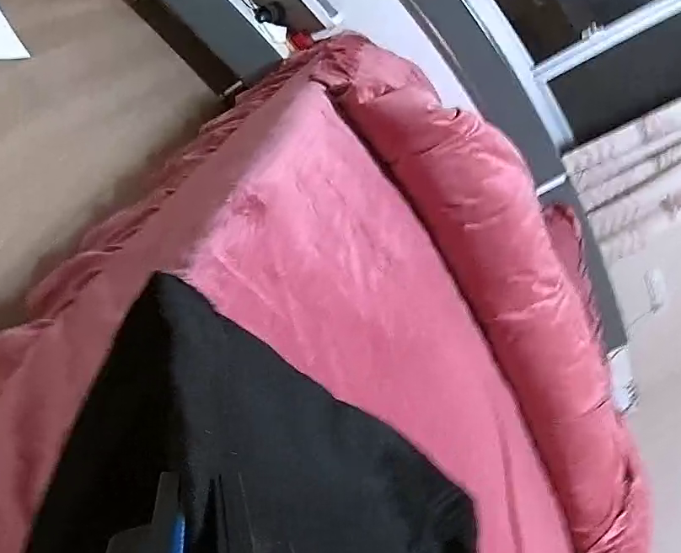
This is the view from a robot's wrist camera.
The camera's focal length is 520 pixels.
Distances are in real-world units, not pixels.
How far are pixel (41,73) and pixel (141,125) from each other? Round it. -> ~28 cm
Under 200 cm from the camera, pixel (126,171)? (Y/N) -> Y
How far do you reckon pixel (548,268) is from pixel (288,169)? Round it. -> I'd say 59 cm.
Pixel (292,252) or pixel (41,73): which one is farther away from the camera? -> I'd go with pixel (41,73).
